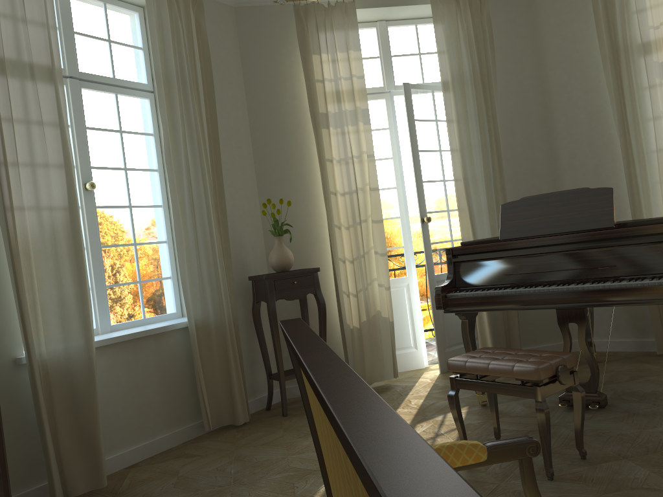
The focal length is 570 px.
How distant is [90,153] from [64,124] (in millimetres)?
756

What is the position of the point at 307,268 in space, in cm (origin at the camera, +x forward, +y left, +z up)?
(512, 21, -18)

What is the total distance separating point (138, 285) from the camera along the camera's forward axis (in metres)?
4.37

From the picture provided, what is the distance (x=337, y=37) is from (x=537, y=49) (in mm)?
1966

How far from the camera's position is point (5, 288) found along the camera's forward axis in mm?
3308

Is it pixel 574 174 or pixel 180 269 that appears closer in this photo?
pixel 180 269

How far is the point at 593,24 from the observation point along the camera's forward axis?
17.0 ft

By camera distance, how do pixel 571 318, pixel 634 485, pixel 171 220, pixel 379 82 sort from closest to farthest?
pixel 634 485, pixel 571 318, pixel 171 220, pixel 379 82

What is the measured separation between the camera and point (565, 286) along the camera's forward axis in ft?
11.4

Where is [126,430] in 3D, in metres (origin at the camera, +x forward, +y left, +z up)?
(3.82, 1.36, -1.21)

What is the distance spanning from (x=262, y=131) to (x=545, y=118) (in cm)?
269

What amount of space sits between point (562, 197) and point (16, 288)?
3323 mm

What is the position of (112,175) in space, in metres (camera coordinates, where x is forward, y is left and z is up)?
(4.29, 1.64, 0.55)

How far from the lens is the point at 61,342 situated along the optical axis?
3.35m

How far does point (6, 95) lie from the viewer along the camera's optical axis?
3246 millimetres

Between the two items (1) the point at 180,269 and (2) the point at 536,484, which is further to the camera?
(1) the point at 180,269

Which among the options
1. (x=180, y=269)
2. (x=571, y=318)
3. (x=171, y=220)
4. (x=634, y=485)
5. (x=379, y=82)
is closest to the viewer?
(x=634, y=485)

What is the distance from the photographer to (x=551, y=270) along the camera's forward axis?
3.60 metres

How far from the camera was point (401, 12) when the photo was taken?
17.9 feet

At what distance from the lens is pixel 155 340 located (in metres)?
4.07

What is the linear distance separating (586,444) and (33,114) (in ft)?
12.1

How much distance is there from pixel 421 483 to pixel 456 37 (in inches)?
211

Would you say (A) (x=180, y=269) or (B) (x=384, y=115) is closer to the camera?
(A) (x=180, y=269)
